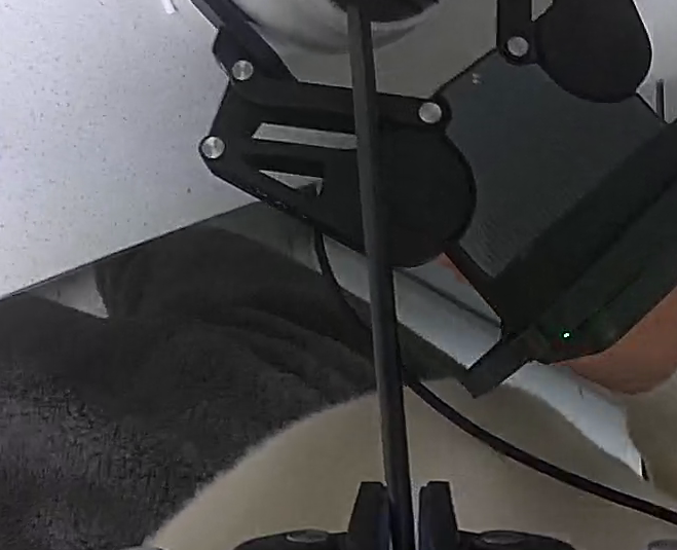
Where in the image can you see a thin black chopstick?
(377, 251)

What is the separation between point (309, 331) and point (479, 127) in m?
0.34

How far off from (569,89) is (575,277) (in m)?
0.08

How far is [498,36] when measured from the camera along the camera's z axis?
0.797 feet

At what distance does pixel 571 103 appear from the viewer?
0.24m

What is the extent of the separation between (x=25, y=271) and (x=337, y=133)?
0.17m

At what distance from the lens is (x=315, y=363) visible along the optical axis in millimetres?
531

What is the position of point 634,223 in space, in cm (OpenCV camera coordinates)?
(7.4, -1.4, 18.5)

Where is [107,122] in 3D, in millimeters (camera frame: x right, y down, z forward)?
(-102, -67, 327)

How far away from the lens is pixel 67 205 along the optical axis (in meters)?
0.33

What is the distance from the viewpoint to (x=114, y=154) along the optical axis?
1.092ft

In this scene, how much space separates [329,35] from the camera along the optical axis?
24.8 centimetres

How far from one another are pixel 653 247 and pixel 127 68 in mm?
236

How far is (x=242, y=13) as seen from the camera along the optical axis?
25.6cm

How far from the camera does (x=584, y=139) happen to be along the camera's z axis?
236 mm
